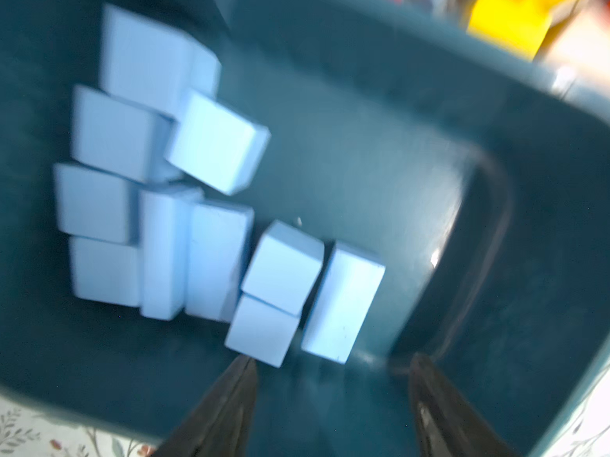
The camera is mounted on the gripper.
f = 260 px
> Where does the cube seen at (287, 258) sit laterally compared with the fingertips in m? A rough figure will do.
0.02 to the left
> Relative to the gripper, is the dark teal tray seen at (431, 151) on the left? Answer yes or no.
No
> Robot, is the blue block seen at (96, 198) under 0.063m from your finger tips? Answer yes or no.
No
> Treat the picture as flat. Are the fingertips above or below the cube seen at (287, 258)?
Below
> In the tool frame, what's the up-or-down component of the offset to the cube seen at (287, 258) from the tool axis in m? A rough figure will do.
0.02 up
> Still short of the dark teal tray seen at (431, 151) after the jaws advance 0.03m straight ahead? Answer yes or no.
Yes
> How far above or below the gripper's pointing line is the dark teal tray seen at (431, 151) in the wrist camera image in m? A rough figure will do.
0.06 up
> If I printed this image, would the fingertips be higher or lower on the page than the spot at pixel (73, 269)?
Lower
